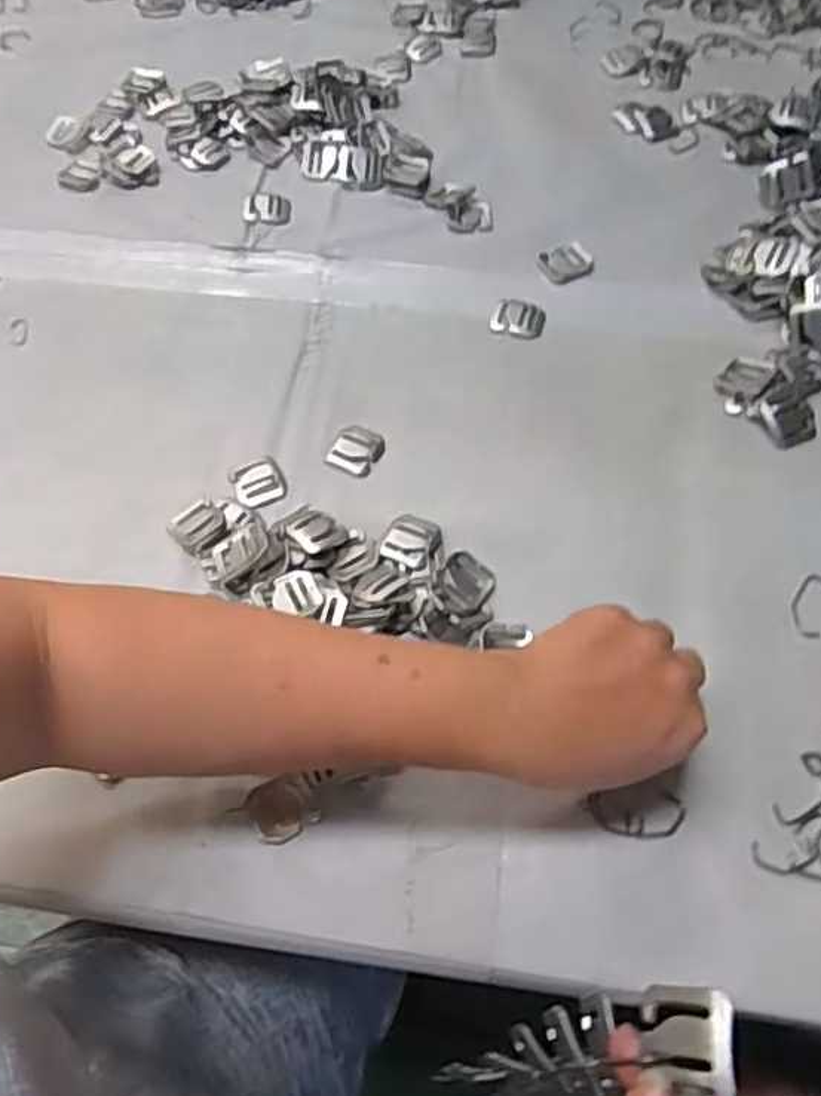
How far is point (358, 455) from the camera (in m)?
0.530
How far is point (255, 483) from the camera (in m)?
0.518
